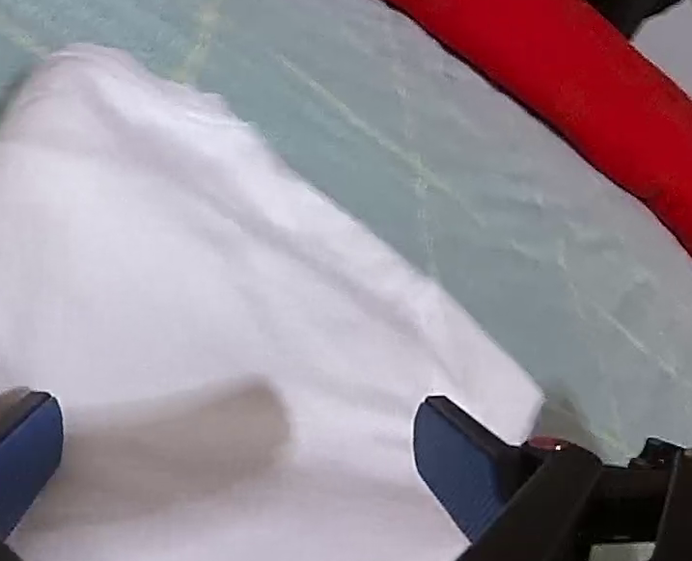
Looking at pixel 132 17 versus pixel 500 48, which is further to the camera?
pixel 500 48

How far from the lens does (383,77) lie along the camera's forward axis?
1.633 ft

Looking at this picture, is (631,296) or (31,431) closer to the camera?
(31,431)

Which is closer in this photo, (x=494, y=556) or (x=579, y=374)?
(x=494, y=556)

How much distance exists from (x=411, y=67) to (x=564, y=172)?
0.706 ft

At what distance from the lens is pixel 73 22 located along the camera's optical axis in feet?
0.930

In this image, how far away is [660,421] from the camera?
0.471 metres

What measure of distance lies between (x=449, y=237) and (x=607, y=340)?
166mm

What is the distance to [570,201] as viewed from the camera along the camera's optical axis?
0.629 metres

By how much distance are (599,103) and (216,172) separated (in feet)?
2.109

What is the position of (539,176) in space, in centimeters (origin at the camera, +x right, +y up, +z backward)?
(17.1, 8.8, -61.2)

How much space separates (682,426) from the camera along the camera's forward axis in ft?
1.636

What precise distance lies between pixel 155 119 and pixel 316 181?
13.8 cm

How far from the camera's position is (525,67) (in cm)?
69.7

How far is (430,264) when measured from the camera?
0.367 m

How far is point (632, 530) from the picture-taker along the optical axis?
9.6 centimetres

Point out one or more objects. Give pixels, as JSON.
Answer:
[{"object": "garment", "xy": [152, 281]}]

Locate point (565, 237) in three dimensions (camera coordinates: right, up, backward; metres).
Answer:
(0.175, 0.032, -0.553)
